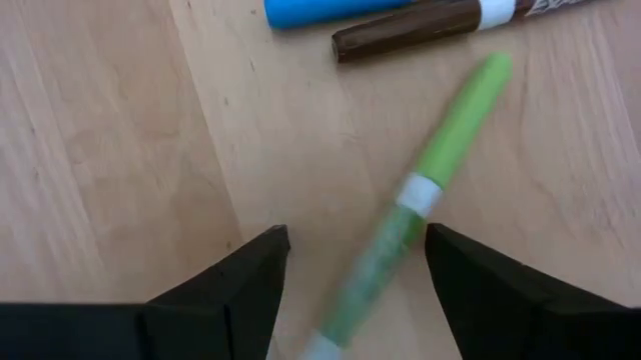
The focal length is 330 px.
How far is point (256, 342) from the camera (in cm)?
7.6
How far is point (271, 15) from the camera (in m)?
0.09
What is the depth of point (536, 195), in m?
0.10
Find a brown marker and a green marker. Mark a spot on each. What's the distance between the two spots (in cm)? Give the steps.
Brown marker: at (435, 19), depth ≈ 9.3 cm
Green marker: at (399, 230), depth ≈ 9.7 cm
Offset across the image ≈ 6.2 cm
Depth offset = 9.7 - 9.3 = 0.4 cm
Distance = sqrt(offset across the image^2 + depth offset^2) = sqrt(6.2^2 + 0.4^2) = 6.2 cm
